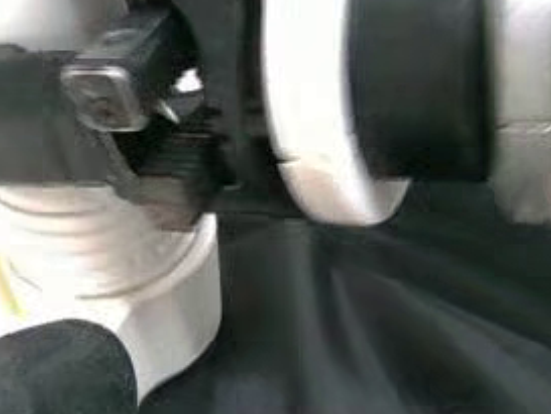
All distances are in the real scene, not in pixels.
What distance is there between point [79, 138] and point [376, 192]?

roughly 4.9 centimetres

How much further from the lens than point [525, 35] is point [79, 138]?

roughly 3.0 centimetres

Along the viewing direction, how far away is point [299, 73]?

roughly 11.3 centimetres

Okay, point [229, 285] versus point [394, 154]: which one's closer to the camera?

point [394, 154]

